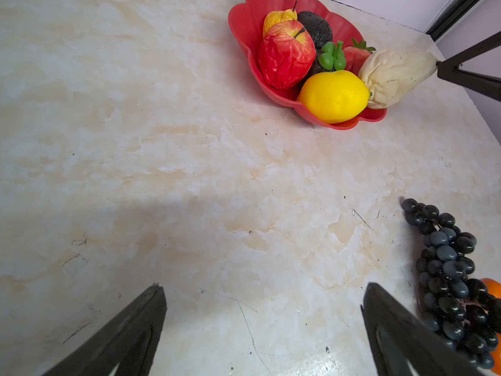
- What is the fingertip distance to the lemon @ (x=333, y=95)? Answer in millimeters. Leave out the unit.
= 220
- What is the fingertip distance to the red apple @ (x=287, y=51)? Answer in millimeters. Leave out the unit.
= 254
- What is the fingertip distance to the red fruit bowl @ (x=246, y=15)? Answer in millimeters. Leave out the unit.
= 320
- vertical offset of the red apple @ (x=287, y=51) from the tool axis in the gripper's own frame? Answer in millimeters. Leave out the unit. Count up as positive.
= 98
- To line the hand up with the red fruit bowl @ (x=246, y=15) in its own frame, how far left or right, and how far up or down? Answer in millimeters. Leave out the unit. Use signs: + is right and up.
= [-19, 140]
